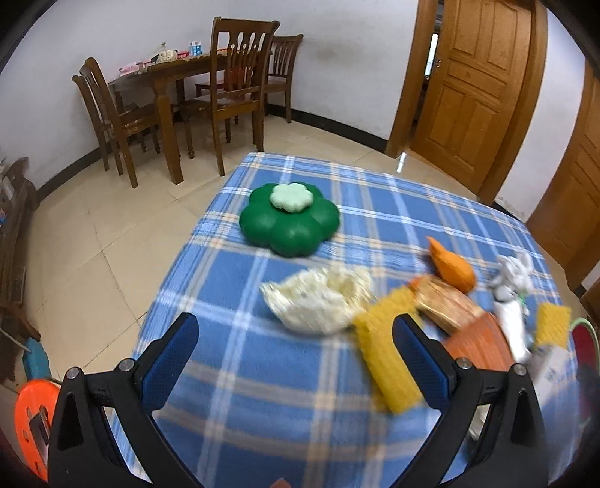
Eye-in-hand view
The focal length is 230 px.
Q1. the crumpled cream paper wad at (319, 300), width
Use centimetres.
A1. 4 centimetres.

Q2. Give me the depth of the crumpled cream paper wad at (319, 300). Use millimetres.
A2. 124 millimetres.

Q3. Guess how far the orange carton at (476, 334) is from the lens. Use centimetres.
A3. 10 centimetres.

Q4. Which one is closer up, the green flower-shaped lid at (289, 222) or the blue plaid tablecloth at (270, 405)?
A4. The blue plaid tablecloth.

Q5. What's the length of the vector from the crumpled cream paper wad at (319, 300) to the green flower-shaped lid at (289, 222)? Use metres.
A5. 0.09 metres.

